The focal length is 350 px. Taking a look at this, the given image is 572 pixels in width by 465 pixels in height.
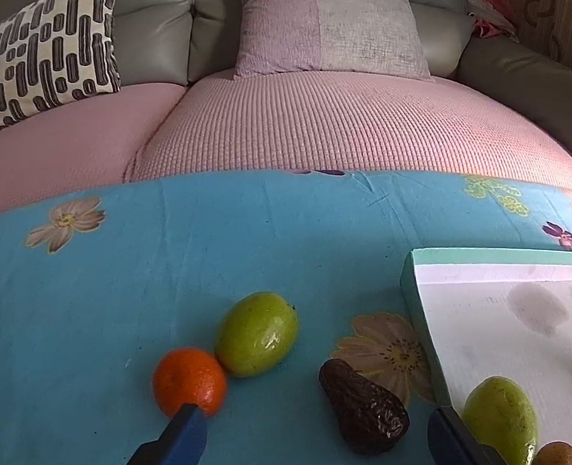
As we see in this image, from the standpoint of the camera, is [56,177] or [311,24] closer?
[56,177]

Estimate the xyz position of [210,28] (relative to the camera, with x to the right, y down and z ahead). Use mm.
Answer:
(-197, -532, 769)

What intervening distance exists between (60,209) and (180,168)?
0.15 m

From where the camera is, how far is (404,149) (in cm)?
41.5

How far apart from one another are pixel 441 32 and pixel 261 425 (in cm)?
101.5

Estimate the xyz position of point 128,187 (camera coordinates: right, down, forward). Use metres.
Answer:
(-0.158, -0.052, 0.328)

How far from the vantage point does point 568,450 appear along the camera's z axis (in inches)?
4.21

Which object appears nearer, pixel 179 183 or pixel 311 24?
pixel 179 183

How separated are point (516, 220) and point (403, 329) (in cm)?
19.8

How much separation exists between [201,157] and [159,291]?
0.22 metres

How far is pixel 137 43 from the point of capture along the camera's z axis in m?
0.73

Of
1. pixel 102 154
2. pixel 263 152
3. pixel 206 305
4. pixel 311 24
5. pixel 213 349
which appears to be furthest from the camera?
pixel 311 24

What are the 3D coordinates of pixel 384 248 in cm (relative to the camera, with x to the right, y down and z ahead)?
(7.4, 1.1, 25.8)

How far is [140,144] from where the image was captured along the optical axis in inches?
20.20

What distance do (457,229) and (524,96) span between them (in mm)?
611

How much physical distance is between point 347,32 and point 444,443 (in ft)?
2.39

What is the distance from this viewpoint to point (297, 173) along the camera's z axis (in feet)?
1.12

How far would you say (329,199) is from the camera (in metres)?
0.30

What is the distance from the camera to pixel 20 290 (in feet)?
0.74

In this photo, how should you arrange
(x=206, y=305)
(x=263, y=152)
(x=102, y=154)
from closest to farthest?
(x=206, y=305) → (x=263, y=152) → (x=102, y=154)

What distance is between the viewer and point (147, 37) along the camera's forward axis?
740mm

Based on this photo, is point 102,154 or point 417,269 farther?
point 102,154

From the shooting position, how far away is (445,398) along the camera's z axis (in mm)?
140
